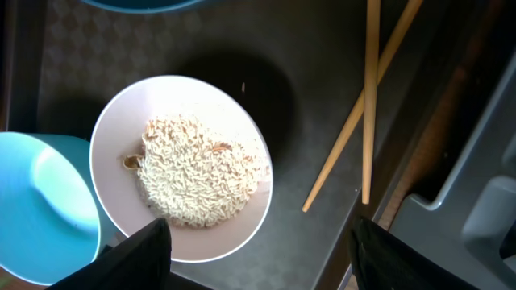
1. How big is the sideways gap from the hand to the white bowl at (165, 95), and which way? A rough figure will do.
6 centimeters to the left.
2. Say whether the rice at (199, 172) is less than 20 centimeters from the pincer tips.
Yep.
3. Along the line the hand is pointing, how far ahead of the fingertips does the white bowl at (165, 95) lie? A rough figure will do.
10 centimeters.
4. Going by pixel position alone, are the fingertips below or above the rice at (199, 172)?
Below.
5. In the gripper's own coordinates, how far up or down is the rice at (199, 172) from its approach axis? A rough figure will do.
3 centimeters down.
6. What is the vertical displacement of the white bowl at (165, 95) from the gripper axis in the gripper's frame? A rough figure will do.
3 centimeters up.
